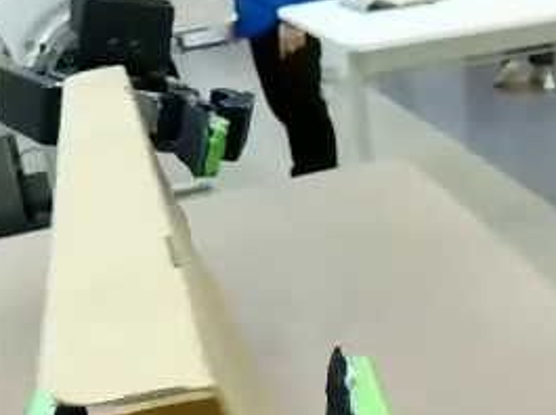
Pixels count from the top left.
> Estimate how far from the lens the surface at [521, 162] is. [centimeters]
About 305.3 cm.
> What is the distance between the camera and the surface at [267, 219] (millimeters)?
That's 793 mm.
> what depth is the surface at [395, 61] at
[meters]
Around 1.581 m.
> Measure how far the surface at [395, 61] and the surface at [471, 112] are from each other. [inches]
About 87.8 in apart.
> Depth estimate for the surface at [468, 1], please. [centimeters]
Depth: 174.4 cm.
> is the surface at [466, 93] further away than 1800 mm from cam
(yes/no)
Yes
